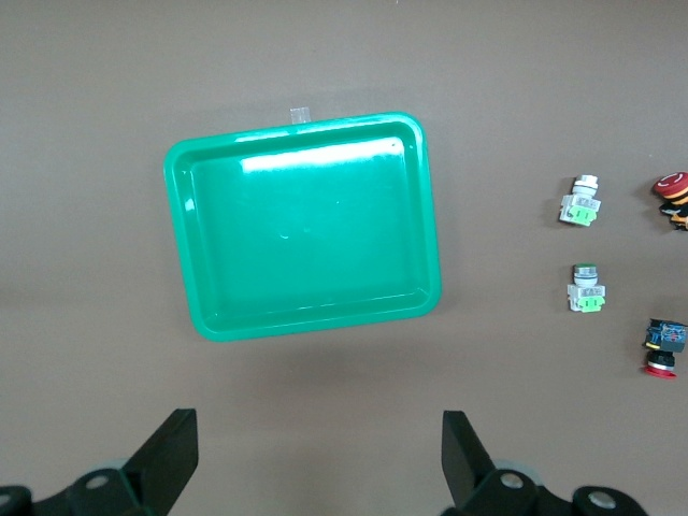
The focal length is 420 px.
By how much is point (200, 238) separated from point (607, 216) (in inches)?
21.86

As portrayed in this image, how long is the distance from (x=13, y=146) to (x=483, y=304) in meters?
0.663

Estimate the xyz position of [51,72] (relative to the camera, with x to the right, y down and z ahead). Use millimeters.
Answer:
(-380, -244, 530)

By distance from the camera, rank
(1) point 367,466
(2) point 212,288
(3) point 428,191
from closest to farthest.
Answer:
(3) point 428,191 < (2) point 212,288 < (1) point 367,466

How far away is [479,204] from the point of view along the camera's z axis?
56.2cm

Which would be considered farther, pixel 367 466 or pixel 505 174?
pixel 367 466

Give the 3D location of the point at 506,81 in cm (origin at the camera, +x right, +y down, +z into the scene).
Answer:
(20.8, -23.7, 53.9)

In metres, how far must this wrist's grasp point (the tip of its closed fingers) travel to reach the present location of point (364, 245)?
0.412

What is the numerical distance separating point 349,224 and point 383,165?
0.090 metres

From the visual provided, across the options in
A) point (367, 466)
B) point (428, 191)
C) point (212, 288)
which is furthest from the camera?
point (367, 466)

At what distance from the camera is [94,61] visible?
1.735 ft

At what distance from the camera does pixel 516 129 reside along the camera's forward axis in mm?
548

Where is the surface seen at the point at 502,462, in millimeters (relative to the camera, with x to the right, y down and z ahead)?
(227, 293, 606)

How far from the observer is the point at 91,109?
537 mm

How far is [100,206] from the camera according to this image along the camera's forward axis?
21.82 inches

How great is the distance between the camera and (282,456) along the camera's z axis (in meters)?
0.606

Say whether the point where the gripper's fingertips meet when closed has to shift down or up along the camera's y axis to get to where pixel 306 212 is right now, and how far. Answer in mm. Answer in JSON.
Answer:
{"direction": "up", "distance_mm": 130}

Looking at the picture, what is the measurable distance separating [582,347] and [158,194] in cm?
62.6

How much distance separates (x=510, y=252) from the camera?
57.1cm

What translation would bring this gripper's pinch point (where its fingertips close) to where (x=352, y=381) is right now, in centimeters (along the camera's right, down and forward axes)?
(1.7, 10.6, 42.8)

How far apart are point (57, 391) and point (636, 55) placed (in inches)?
35.91

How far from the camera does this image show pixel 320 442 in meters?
0.604

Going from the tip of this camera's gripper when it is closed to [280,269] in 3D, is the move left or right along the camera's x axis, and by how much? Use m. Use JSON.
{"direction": "left", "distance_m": 0.081}

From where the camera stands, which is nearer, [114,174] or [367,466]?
[114,174]

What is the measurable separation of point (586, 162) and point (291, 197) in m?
0.398

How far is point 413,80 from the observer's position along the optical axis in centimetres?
53.8

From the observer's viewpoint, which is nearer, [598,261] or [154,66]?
[154,66]
